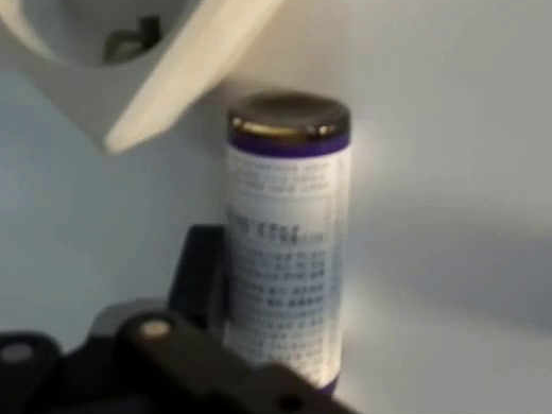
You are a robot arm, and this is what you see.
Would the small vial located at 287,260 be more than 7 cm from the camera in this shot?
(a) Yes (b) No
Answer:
(a)
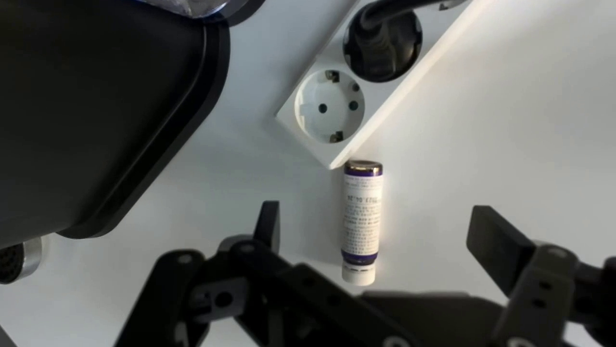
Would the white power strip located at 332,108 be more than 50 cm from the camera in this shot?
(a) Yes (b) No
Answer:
(b)
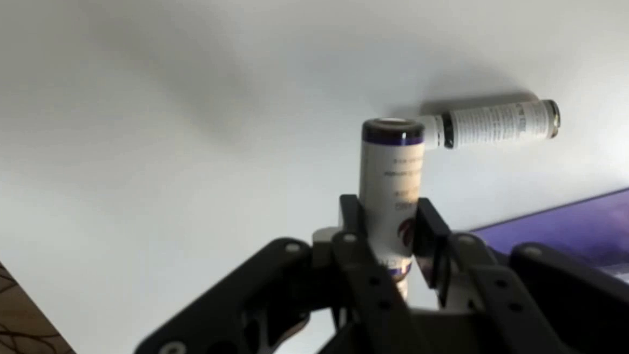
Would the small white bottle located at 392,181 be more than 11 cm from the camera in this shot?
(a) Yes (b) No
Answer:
(a)
